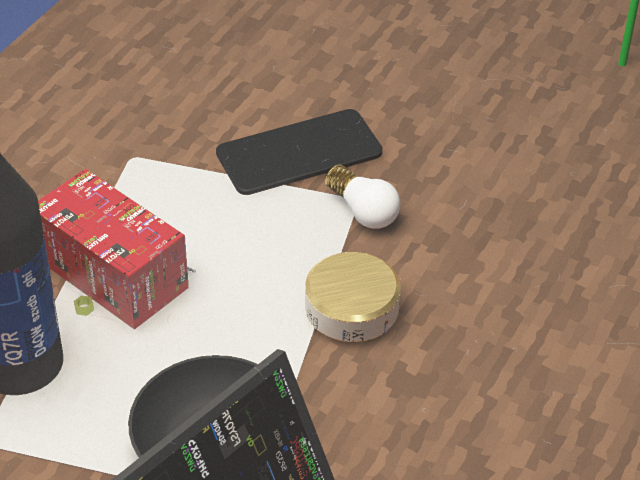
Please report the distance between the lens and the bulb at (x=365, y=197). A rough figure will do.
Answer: Maybe 1.4 m.
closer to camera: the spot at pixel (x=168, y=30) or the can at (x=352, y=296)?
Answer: Should be the can at (x=352, y=296).
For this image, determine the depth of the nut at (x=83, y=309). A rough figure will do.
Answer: Approximately 1.4 m.
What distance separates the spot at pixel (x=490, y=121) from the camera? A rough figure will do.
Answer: 1.6 m.
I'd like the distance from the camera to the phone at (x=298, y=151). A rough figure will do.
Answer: About 1.5 m.
